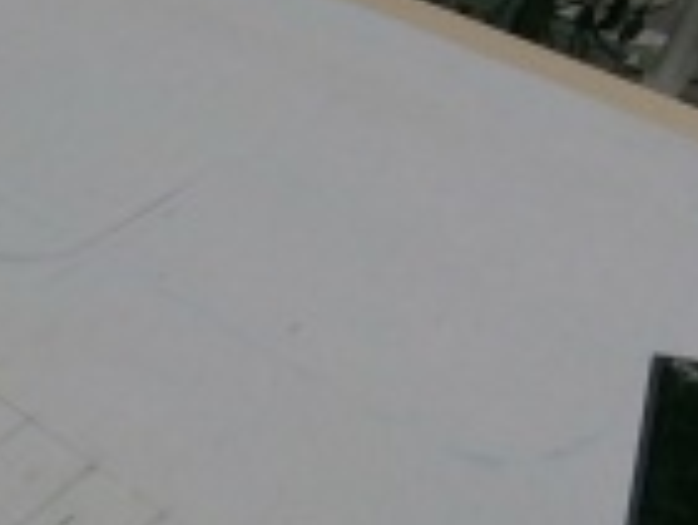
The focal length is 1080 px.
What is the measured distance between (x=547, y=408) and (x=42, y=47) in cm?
21.4

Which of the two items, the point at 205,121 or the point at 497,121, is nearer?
the point at 205,121

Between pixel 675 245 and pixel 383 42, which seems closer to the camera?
pixel 675 245

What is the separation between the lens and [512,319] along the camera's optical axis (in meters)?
0.303

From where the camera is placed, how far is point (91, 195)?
12.07 inches

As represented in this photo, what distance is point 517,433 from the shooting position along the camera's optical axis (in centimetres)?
26.5

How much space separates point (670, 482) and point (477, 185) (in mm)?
254

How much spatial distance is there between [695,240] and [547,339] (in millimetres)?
82

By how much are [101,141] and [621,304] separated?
0.159 meters

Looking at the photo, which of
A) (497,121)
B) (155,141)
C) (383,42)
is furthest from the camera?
(383,42)

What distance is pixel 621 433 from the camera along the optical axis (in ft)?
0.900

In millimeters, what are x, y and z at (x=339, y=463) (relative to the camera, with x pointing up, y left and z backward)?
(-45, 3, -244)

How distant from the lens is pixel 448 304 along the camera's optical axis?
0.302 m

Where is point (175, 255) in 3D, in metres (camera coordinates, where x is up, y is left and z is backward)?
(0.002, 0.048, -0.293)

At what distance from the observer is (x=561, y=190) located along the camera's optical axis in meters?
0.364

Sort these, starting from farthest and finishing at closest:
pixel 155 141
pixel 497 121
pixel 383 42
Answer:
1. pixel 383 42
2. pixel 497 121
3. pixel 155 141

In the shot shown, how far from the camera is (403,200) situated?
33.9 centimetres

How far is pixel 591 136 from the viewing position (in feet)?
1.312

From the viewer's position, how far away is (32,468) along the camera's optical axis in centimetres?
22.0

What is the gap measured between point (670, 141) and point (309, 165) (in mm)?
137

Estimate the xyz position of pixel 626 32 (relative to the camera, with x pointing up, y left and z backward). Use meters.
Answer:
(0.419, -0.496, -2.192)

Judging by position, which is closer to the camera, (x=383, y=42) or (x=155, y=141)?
(x=155, y=141)

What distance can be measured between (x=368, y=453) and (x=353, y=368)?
2.9 cm
